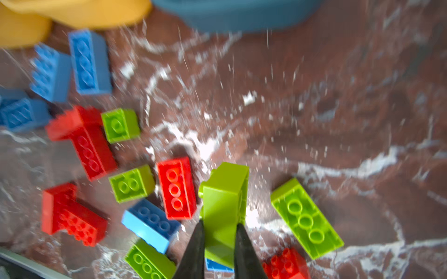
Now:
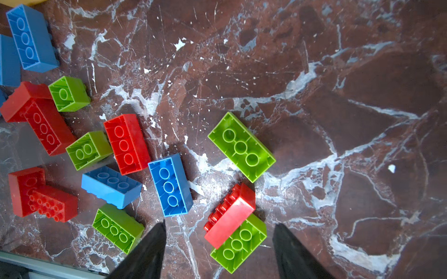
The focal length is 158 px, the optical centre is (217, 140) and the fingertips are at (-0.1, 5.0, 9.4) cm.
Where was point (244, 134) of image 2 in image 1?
[311, 208]
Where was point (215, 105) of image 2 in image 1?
[276, 165]
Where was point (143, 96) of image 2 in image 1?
[198, 139]
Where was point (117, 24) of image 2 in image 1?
[183, 64]
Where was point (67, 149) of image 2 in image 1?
[110, 179]
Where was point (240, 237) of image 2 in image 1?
out of view
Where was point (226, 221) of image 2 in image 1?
out of view
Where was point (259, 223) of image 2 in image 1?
out of view
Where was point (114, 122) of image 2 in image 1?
[167, 165]
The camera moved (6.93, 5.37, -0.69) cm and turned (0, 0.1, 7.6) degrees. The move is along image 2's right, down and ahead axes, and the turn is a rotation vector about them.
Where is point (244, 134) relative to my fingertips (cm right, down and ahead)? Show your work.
Match in image 1: (311, 208)
Lens distortion: small
With the camera's turn undone = (311, 208) rotated by (0, -0.1, -7.6) degrees = (319, 195)
Parallax in x = 319 − 244 = 75 px
Pixels from centre = 319 − 217 = 102 px
Depth = (focal length × move right − pixels from centre × move ahead) / parallax = (158 × 6.93 − 102 × (-0.69)) / 75 = (1094.94 − (-70.38)) / 75 = 1165.32 / 75 = 15.5 cm
Right of the camera = (x − centre x) × depth / focal length = (244 − 217) × 15.5 / 158 = 2.6 cm
Down from the camera = (y − centre y) × depth / focal length = (134 − 140) × 15.5 / 158 = -0.6 cm
From the fingertips = (right, down, depth) − fingertips = (2.6, -0.6, 15.5) − (-0.1, 5.0, 9.4) = (2.7, -5.6, 6.1) cm
Would the fingertips close on that exact spot? no
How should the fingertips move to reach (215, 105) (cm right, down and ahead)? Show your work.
Match in image 1: (276, 165)
Lens distortion: small
With the camera's turn undone = (276, 165) rotated by (0, -0.1, -7.6) degrees = (278, 157)
Parallax in x = 278 − 215 = 63 px
Pixels from centre = 278 − 217 = 61 px
Depth = (focal length × move right − pixels from centre × move ahead) / parallax = (158 × 6.93 − 61 × (-0.69)) / 63 = (1094.94 − (-42.09)) / 63 = 1137.03 / 63 = 18.0 cm
Right of the camera ≈ -0.3 cm
Down from the camera ≈ -3.8 cm
From the fingertips = (right, down, depth) − fingertips = (-0.3, -3.8, 18.0) − (-0.1, 5.0, 9.4) = (-0.2, -8.8, 8.6) cm
Would the fingertips close on that exact spot? no
